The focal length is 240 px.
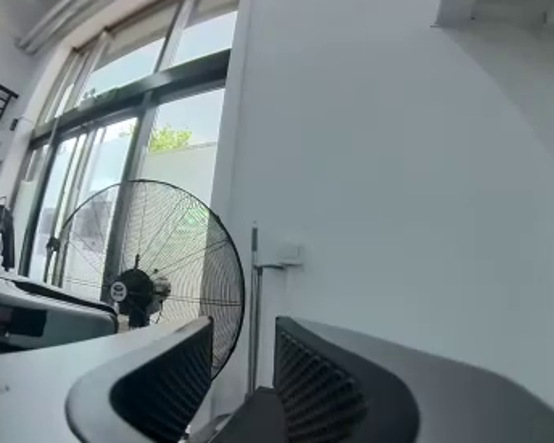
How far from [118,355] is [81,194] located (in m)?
2.52

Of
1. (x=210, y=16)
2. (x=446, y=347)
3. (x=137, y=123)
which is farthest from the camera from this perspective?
(x=210, y=16)

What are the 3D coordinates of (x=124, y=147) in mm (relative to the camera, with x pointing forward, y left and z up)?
(1808, 1321, 638)

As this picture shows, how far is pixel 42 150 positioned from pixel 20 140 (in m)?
0.57

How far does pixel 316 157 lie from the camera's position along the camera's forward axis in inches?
40.12

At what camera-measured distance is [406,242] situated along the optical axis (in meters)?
0.87

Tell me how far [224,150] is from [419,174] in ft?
2.84

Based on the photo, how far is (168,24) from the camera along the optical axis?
2.16 meters

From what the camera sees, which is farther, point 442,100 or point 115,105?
point 115,105

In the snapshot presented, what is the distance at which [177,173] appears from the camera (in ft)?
5.32

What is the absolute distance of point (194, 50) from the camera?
1.89 metres

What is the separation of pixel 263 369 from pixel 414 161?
3.325 feet

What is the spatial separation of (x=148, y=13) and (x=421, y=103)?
3.66 meters

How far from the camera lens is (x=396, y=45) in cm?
103.6

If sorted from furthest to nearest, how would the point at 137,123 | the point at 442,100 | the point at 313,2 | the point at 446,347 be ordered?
the point at 137,123
the point at 313,2
the point at 442,100
the point at 446,347

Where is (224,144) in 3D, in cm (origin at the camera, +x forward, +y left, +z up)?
(113.0, 25.2, 37.9)

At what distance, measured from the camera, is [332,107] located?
104.9 cm

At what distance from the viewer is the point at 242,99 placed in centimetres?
116.9

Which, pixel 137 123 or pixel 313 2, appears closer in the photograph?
pixel 313 2

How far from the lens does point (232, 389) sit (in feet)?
2.88

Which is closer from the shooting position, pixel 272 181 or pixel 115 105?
pixel 272 181

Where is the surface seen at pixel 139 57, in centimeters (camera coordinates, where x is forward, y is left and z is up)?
(211.5, 152.0, 185.9)

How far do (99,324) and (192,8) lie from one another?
3401 millimetres
